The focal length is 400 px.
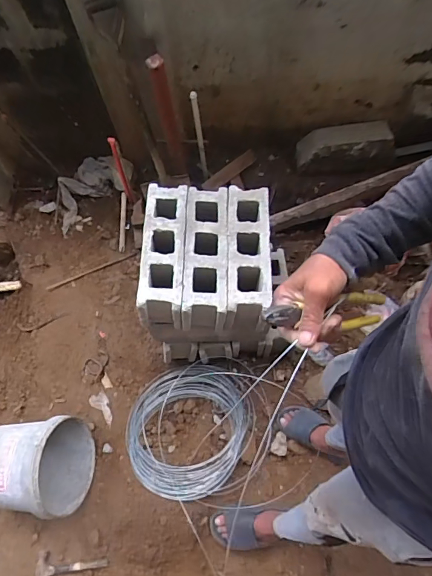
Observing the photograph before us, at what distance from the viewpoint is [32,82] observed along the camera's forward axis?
163.9cm

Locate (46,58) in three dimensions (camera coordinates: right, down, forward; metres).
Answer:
(-0.662, -0.896, 1.559)

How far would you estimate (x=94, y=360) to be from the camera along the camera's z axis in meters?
1.672

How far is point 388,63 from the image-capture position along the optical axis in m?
1.590

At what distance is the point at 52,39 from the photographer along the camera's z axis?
1492 millimetres

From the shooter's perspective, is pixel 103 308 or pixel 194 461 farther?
pixel 103 308

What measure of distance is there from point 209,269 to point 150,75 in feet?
3.177

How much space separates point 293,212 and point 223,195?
0.560m

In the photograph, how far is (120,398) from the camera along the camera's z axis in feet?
5.283

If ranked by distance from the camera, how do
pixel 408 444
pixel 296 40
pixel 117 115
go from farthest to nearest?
pixel 117 115 → pixel 296 40 → pixel 408 444

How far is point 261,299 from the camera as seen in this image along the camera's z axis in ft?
3.560

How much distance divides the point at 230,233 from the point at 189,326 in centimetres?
31.7

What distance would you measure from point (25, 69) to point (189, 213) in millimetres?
1024

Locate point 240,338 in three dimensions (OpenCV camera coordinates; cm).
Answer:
(8.7, 17.9, 141.1)

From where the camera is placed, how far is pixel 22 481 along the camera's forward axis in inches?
48.73

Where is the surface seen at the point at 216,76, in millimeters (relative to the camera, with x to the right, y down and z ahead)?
(4, -891, 1679)

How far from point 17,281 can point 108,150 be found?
0.819 meters

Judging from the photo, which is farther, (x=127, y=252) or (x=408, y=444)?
(x=127, y=252)

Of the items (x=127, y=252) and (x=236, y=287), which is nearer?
(x=236, y=287)

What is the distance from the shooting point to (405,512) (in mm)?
547

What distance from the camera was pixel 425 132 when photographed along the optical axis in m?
1.783

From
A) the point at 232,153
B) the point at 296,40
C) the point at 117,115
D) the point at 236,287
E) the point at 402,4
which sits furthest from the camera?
the point at 232,153

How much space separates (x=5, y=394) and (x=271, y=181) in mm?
1618
